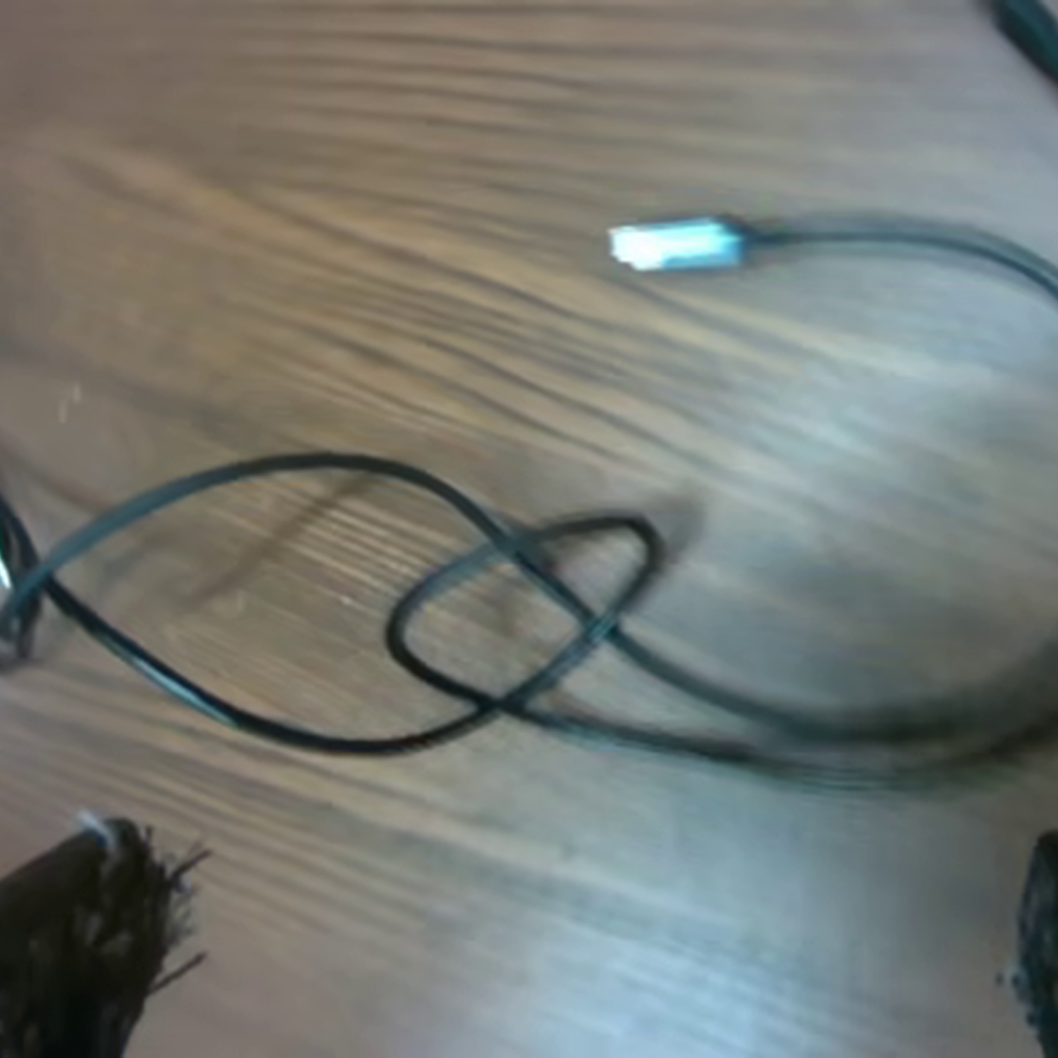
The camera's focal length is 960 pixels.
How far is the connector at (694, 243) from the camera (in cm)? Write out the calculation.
True size ≈ 3.6 cm
Opposite edges: (612, 243), (747, 243)
Apparent size = 747 − 612 = 135 px
Distance = focal length × true size / apparent size = 960 × 3.6 / 135 = 25.6 cm
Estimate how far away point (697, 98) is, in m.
0.24
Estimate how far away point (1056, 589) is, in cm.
22.5
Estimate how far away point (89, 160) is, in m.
0.32
